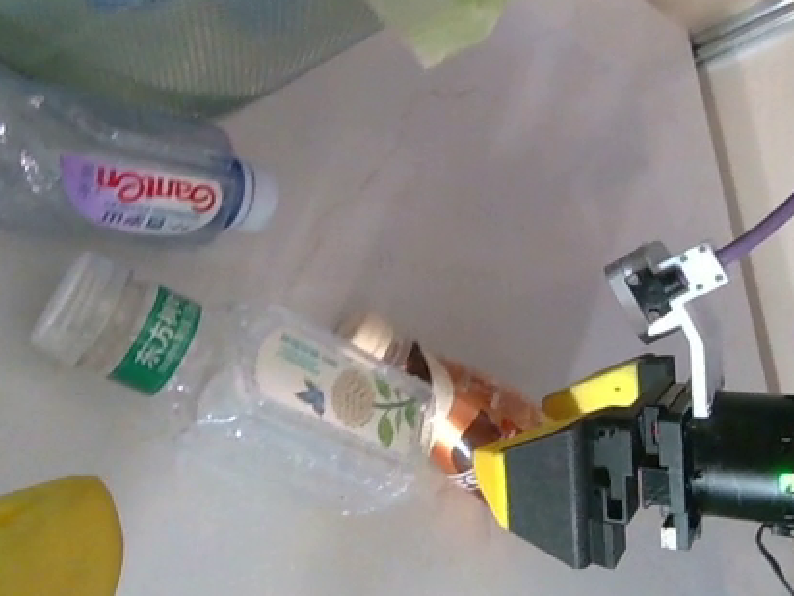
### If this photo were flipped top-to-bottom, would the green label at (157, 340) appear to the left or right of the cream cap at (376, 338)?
left

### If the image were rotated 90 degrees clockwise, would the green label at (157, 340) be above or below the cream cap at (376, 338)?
above

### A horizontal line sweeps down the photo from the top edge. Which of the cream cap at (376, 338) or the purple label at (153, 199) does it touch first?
the purple label

